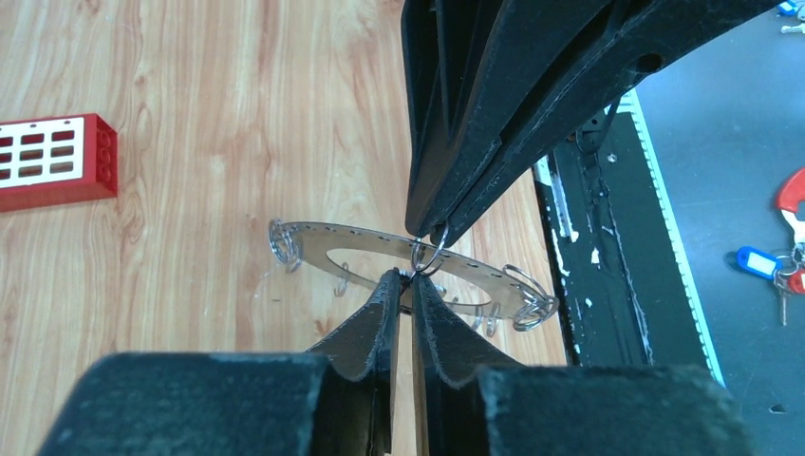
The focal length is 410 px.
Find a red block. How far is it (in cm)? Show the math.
Position in the image: (57, 149)
Edges: (53, 118), (61, 203)
Span in the image = √((61 − 53)² + (203 − 118)²) = 85 px
Physical span ≈ 6.9 cm
Distance = focal length × physical span / span in the image = 410 × 6.9 / 85 = 33.3 cm
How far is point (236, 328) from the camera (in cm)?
32.9
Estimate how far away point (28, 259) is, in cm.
32.8
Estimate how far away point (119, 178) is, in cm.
35.5
